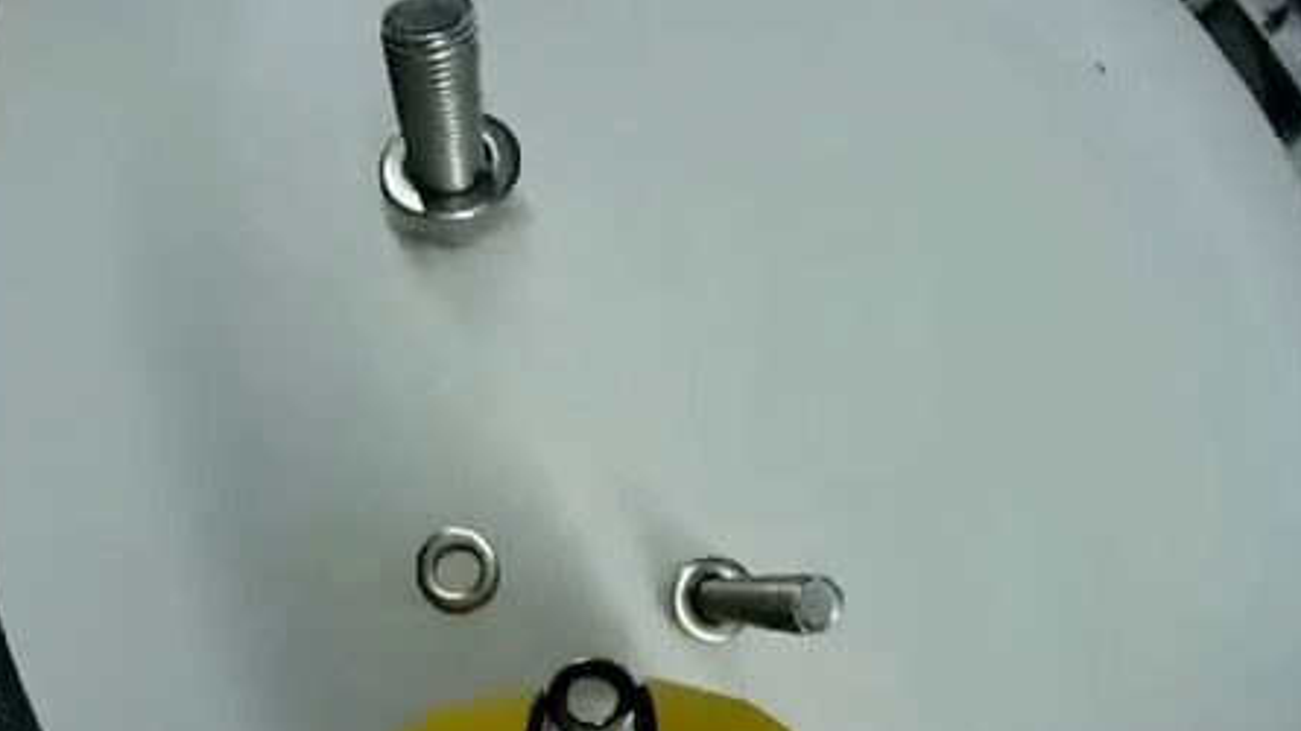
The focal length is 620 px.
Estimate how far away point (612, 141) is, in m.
0.17
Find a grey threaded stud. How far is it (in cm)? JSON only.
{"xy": [451, 156], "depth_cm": 13.3}
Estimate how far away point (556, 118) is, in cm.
17.2
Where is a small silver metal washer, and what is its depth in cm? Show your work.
Pixel: (451, 542)
Opposite edges: (457, 527), (457, 612)
Size in pixels = 612 - 527 = 85 px
Real size ~ 2.0 cm
Distance from the camera = focal length * real size / size in pixels = 620 * 2.0 / 85 = 14.6 cm
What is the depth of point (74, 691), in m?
0.12
